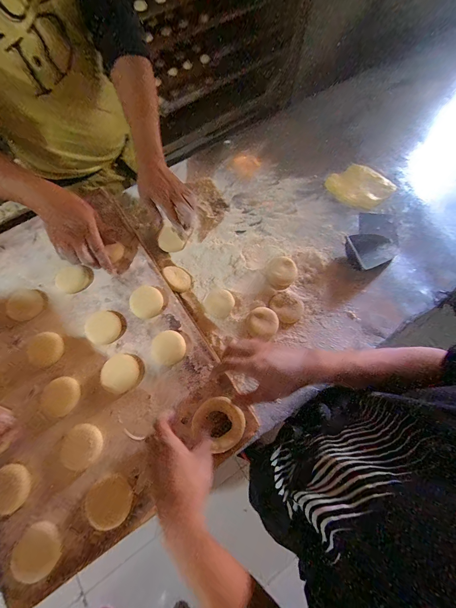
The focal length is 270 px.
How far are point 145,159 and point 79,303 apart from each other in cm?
30.0

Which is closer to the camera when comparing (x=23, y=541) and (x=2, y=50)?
(x=23, y=541)

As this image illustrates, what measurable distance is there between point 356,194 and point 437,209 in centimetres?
19.6

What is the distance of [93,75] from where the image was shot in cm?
55.6

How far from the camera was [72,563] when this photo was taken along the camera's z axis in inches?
14.74

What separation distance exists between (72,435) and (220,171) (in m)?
0.640

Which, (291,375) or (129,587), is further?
(129,587)

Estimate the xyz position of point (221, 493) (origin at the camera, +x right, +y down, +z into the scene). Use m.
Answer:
(-0.027, 0.766, 1.080)

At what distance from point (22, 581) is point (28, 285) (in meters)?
0.460

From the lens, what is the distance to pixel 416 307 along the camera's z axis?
1.840 ft

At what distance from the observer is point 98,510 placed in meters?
0.395

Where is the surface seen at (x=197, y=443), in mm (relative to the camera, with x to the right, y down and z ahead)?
(-48, 215, 412)

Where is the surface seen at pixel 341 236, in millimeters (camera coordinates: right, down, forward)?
(262, -155, 614)

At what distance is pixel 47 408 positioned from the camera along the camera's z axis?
44.1 centimetres

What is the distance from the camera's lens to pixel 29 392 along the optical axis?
1.473 feet

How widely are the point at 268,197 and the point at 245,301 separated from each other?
0.279 metres

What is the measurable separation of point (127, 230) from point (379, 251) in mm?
558

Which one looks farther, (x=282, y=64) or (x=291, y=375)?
(x=282, y=64)

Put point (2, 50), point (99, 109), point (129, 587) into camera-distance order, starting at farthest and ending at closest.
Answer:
point (129, 587)
point (99, 109)
point (2, 50)

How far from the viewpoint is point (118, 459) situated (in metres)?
0.423

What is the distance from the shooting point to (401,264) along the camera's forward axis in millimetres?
593

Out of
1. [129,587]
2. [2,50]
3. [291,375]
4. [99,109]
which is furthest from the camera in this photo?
[129,587]

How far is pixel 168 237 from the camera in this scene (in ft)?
2.000
